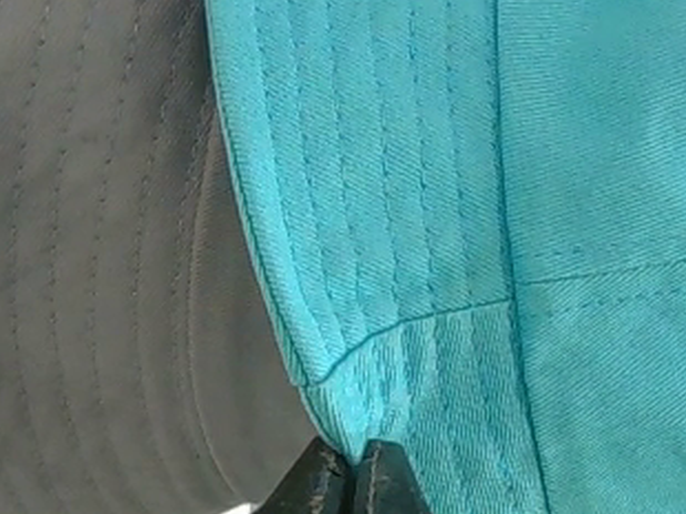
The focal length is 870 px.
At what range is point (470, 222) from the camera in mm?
140

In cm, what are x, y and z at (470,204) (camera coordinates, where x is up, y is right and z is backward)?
(0.8, 2.0, -14.0)

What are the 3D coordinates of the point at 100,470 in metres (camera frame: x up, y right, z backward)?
(-0.039, -0.044, -0.159)

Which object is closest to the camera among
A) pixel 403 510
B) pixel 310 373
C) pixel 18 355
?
pixel 403 510

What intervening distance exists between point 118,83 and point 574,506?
0.10 metres

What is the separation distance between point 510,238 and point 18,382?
0.288ft

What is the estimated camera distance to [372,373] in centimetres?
13.6

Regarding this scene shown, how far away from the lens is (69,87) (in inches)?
5.56

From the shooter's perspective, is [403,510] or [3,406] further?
[3,406]

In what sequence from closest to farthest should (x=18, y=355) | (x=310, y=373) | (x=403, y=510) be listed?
(x=403, y=510) < (x=310, y=373) < (x=18, y=355)

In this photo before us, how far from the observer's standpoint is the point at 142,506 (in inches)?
6.34

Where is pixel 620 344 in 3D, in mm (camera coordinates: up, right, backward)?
(-14, 46, -141)

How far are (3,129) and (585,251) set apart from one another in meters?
0.09

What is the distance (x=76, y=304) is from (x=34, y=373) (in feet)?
0.05

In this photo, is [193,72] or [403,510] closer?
[403,510]

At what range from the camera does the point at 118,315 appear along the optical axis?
0.490ft

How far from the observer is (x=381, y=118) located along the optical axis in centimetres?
13.9

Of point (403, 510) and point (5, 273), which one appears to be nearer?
point (403, 510)

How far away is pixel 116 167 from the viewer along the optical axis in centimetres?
14.4

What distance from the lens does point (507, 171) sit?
0.458 feet

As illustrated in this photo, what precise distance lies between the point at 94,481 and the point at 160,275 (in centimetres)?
4.3

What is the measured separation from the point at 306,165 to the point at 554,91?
41 millimetres

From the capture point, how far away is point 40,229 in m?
0.15
